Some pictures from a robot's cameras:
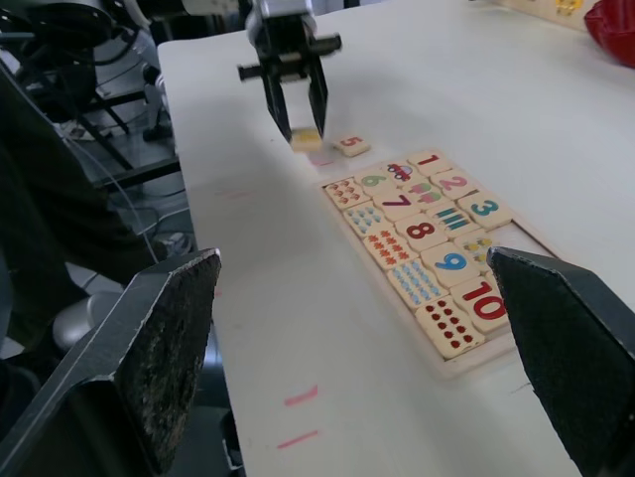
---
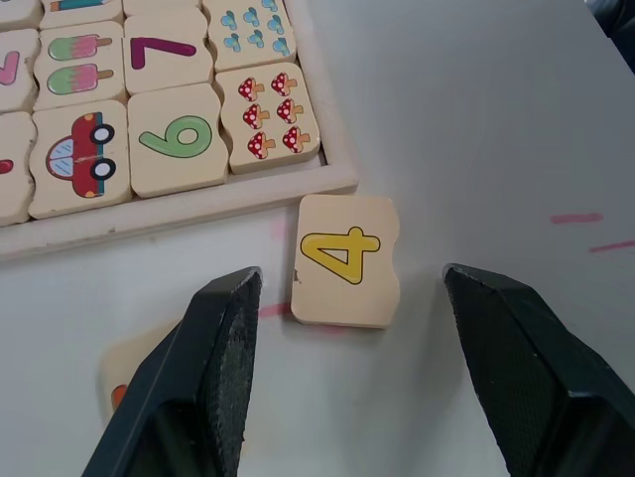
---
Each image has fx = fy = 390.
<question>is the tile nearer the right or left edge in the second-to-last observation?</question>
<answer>right</answer>
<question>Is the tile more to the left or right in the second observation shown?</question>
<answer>left</answer>
